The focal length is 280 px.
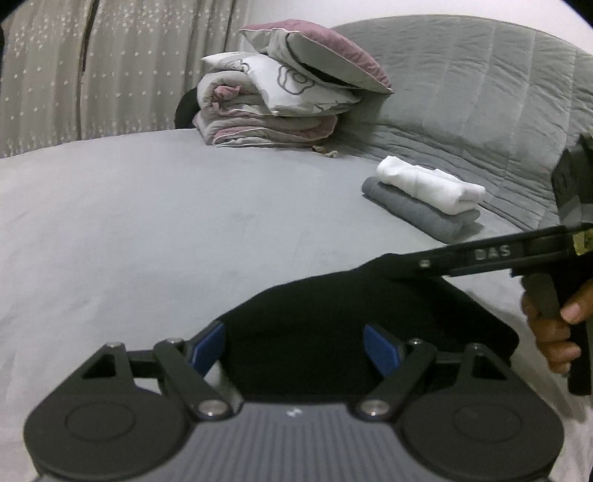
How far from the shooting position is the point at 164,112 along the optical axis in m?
1.814

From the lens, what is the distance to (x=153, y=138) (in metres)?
0.914

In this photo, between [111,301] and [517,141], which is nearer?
[111,301]

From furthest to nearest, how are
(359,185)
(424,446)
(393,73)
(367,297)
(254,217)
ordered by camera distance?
(393,73) → (359,185) → (254,217) → (367,297) → (424,446)

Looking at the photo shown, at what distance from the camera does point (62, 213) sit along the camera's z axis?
294 mm

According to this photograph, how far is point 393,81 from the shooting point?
0.757 m

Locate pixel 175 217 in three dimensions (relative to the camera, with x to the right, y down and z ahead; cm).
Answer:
(-14.9, -5.5, 32.5)

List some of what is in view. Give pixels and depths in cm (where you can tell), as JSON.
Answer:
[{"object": "folded white garment", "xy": [430, 185], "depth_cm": 38.2}, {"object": "quilted grey cover", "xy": [463, 93], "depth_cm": 57.0}, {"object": "grey bed sheet", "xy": [148, 222], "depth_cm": 30.3}, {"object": "black garment", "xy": [371, 315]}]

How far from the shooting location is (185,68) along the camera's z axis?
66.62 inches

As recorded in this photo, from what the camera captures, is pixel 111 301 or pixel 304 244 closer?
pixel 111 301

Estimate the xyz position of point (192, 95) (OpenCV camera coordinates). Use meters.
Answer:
(-0.659, -1.078, 1.496)

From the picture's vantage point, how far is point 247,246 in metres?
0.288

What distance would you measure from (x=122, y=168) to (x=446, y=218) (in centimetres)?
64.4

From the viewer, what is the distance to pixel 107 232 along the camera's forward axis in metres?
0.269

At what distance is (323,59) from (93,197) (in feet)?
2.288

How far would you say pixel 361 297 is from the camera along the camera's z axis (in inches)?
7.09

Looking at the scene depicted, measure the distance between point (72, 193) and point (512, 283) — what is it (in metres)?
0.704

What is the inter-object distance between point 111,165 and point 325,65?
2.137 ft
